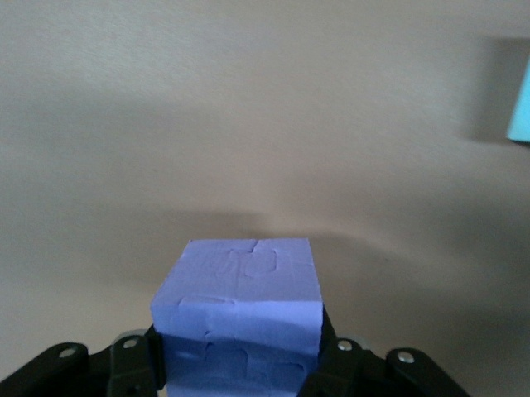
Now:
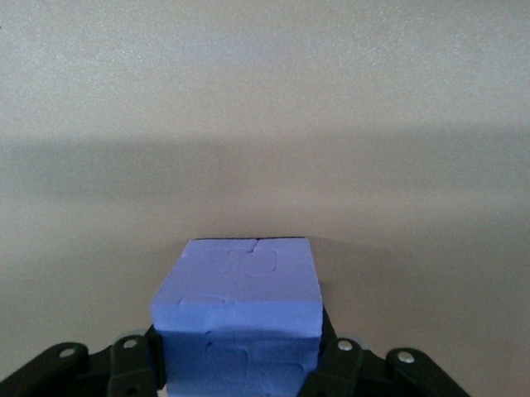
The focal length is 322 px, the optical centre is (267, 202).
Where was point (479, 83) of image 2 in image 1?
out of view
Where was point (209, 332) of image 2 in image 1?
moved
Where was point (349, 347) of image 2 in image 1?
on the gripper
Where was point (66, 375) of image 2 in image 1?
on the gripper
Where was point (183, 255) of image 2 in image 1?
moved
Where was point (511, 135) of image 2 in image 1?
out of view
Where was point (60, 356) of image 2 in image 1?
on the gripper
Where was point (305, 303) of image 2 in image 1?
moved
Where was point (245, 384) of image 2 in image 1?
moved
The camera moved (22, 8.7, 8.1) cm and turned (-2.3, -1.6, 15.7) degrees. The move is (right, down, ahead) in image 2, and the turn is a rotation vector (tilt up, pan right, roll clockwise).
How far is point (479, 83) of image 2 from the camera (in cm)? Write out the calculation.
Same point in image 1: out of view, so can't triangulate
Depth ≈ 14.5 cm
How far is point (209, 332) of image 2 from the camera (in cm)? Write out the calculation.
Same point in image 1: it moved, so can't triangulate
Depth ≈ 11.5 cm
